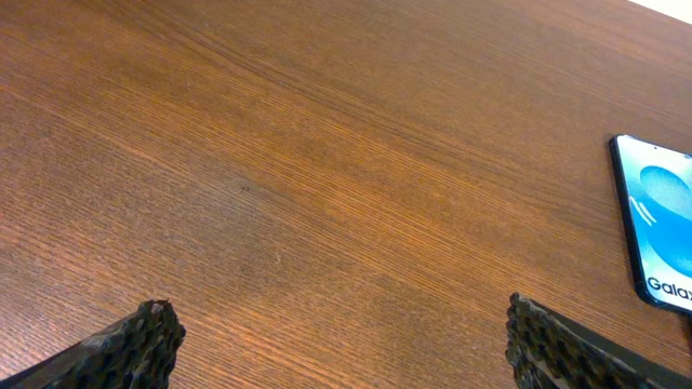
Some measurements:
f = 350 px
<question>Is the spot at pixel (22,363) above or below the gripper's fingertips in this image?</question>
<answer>The spot at pixel (22,363) appears below the gripper's fingertips in the image.</answer>
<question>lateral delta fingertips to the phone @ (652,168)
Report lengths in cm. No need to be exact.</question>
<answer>From here, 26 cm right.</answer>
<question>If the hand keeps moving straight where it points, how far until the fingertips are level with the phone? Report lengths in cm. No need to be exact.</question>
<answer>About 20 cm along the axis.</answer>
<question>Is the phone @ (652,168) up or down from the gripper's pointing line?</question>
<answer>It's down.</answer>
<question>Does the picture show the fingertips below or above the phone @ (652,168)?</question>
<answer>The fingertips appear below the phone @ (652,168) in the picture.</answer>
